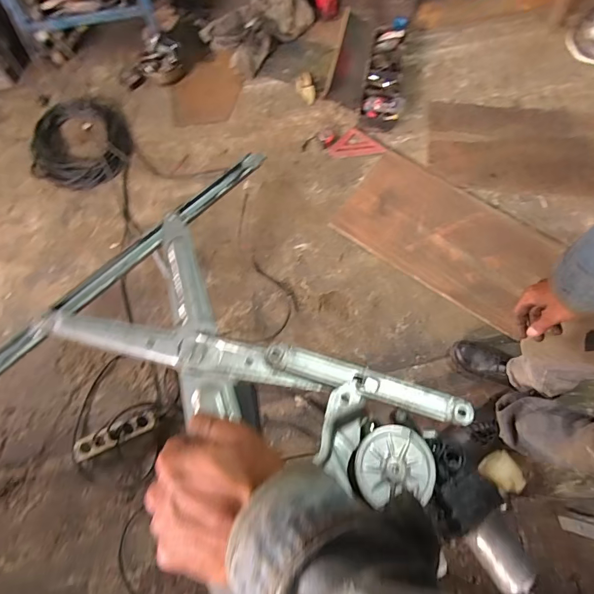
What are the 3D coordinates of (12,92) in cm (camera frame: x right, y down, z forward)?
(-131.8, -94.7, 178.1)

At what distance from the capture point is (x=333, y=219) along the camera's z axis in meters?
1.430

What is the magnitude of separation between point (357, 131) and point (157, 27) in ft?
3.415

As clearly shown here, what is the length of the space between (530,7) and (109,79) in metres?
2.004

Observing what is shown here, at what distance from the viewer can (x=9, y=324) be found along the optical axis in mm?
1329

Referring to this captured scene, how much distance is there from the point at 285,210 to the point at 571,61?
1488mm

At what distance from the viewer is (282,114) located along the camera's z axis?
1.649 metres

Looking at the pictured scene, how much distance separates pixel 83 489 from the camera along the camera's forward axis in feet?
3.703

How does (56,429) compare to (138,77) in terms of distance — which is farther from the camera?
(138,77)

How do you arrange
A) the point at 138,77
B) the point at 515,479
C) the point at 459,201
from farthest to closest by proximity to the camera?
the point at 138,77 → the point at 459,201 → the point at 515,479

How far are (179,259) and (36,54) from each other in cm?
202.1

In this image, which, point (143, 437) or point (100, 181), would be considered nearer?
point (143, 437)

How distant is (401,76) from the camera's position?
1.665 meters

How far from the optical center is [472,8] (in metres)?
1.853

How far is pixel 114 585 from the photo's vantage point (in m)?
1.037

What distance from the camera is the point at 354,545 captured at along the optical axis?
0.214 metres

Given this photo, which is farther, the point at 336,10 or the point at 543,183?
the point at 336,10

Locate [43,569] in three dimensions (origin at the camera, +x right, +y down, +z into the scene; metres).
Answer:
(-0.706, 0.761, 1.072)

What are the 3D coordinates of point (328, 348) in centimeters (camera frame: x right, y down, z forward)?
(10.1, 16.8, 124.6)

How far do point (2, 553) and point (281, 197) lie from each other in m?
1.416

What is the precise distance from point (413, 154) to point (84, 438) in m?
1.555

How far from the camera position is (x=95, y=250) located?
4.826 ft

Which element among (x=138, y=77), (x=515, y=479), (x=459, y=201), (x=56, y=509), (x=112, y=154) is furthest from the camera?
(x=138, y=77)
